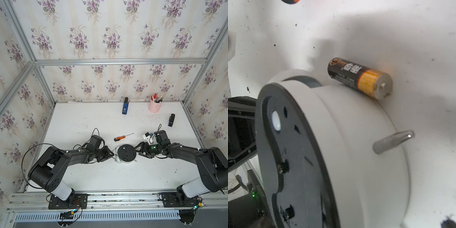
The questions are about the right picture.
Judging by the image, how wide do you think the battery at (359, 78) is?
1.4cm
Say which is nearer to the lens: the alarm at (332, 182) or the battery at (359, 78).
the alarm
